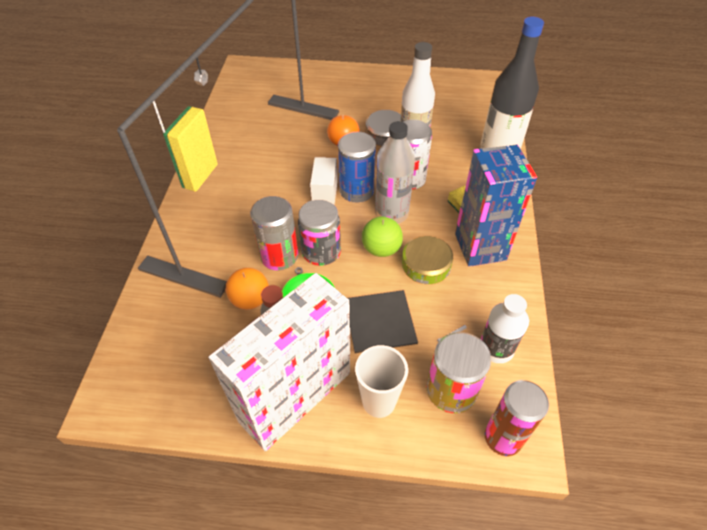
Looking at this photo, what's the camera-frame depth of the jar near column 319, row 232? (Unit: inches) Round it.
Close to 34 inches.
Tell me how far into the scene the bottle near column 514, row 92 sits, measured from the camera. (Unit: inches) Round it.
Its depth is about 36 inches.
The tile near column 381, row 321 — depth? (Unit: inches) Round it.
Around 34 inches.
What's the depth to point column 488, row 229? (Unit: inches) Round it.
Approximately 34 inches.
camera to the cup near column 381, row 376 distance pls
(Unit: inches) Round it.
30 inches or so.
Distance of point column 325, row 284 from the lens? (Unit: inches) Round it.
Roughly 26 inches from the viewpoint.
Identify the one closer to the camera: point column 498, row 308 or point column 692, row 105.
Point column 498, row 308 is closer to the camera.
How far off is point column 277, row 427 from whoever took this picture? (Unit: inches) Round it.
Somewhere near 28 inches.
